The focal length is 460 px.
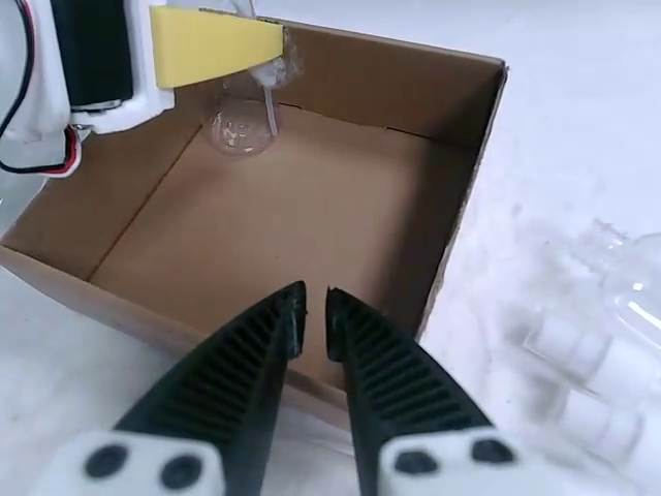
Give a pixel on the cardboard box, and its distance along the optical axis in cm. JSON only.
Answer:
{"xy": [310, 239], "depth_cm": 23.4}

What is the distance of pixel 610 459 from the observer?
0.17 meters

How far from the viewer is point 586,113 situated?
26.5 centimetres

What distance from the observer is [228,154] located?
26.9 cm

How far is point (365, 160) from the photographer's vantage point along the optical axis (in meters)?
0.26

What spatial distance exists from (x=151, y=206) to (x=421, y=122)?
15.3 centimetres

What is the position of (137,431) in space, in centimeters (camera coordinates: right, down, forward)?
(-3.6, 3.2, 8.3)

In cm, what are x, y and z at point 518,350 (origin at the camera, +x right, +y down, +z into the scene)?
(7.4, 4.3, 19.5)

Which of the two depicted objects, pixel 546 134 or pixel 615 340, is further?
pixel 546 134

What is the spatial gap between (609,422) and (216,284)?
0.17 meters

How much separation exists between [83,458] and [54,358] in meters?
0.17

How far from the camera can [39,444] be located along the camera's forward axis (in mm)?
195

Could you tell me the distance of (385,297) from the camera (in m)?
0.21

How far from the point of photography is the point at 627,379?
18.0 cm

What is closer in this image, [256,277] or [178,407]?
[178,407]

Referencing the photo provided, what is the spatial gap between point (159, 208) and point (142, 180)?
1.7 cm

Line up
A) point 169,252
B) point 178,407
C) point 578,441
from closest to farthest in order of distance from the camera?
point 178,407 → point 578,441 → point 169,252

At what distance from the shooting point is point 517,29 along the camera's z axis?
31.2cm
